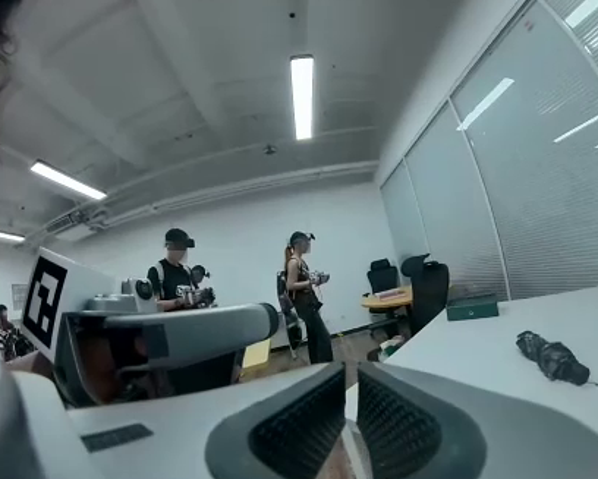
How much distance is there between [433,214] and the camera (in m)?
2.07

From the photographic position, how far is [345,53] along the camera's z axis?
2.19m

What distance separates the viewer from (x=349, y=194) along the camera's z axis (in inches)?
141.17

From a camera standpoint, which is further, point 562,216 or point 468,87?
point 468,87

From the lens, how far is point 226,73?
238.8 cm

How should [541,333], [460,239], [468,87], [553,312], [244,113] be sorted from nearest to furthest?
[541,333]
[553,312]
[468,87]
[460,239]
[244,113]

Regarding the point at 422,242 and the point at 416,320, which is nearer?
the point at 416,320

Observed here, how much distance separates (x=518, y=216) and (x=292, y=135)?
338.8 cm

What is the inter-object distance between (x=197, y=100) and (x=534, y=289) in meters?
4.02

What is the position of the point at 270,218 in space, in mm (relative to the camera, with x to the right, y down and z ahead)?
(-463, -328, 3646)

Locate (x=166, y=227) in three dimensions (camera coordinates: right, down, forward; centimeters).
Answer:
(-231.9, -20.9, 379.6)

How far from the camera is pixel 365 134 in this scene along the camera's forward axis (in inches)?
133.19

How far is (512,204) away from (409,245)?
1.74 metres

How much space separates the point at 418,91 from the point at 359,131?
1.54 meters

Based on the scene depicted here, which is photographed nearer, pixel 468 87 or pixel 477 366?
pixel 477 366

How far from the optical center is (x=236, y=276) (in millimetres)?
3535

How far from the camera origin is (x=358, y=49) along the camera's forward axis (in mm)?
2110

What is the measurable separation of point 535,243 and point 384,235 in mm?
2520

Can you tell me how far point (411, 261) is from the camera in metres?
1.40

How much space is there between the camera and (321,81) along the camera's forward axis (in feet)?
8.51

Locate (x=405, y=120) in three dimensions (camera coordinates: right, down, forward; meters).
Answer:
(1.177, -1.425, 2.226)

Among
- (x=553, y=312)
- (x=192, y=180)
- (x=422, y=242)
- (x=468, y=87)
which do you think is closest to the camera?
(x=553, y=312)

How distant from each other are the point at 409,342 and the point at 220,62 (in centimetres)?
316.9
